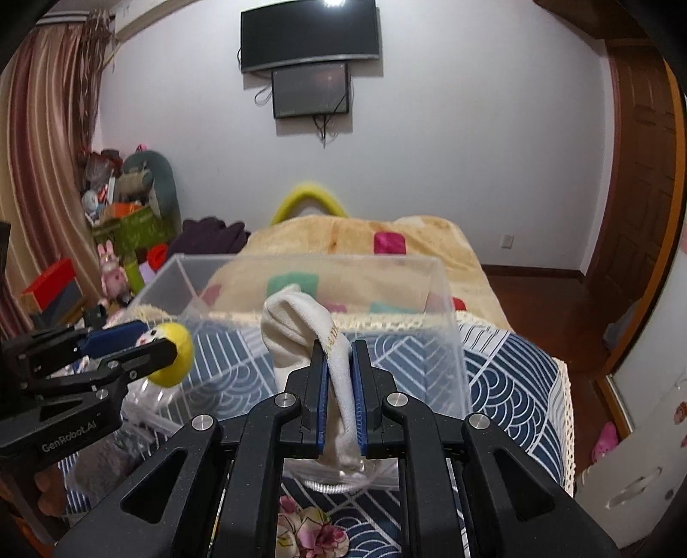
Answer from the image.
**Point to a ball, then give the depth in millimetres. If it isn't there, say "null".**
(183, 343), 157 millimeters

**What is the Euclidean distance between the bin @ (446, 301) and pixel (146, 201)? Reply in plain English. If it isn't there, say "null".**
I get 1801 millimeters.

**Find a beige blanket. Give the pixel, then the depth in millimetres. If it isn't there, say "null".**
(343, 236), 693 millimeters

**Checking: how far is pixel (474, 103) from my camera right now? Reply in plain English.**
It's 1045 millimeters away.

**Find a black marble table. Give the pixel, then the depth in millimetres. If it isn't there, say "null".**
null

